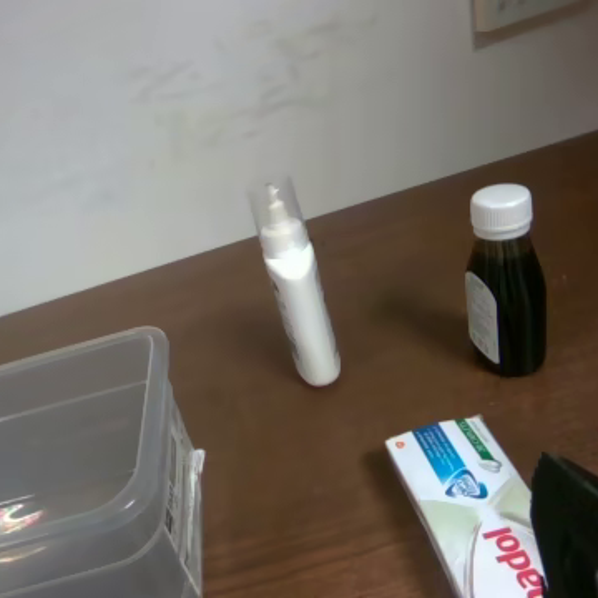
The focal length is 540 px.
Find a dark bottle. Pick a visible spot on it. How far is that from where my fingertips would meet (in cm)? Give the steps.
Where the fingertips would meet: pixel (228, 495), depth ~ 9.5 cm
Dark bottle: pixel (505, 276), depth ~ 29.9 cm
Forward = object depth - fingertip depth = 29.9 - 9.5 = 20.4 cm
Right of the fingertips ~ 15.4 cm
Down from the fingertips ~ -4.6 cm
Total distance = sqrt(forward**2 + right**2 + down**2) = sqrt(20.4**2 + 15.4**2 + (-4.6)**2) = 26.0 cm
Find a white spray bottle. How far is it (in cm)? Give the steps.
Location: (276, 210)
Edges: (273, 288), (318, 276)
Size in pixels = sqrt((318 - 273)**2 + (288 - 276)**2) = 47 px
True size ~ 2.8 cm
Depth = focal length * true size / size in pixels = 540 * 2.8 / 47 = 32.2 cm
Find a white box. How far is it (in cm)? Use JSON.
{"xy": [464, 487], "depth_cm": 24.2}
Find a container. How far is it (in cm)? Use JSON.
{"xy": [58, 429], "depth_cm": 33.7}
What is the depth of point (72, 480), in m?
0.355
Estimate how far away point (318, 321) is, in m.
0.345
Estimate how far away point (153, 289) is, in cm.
59.2
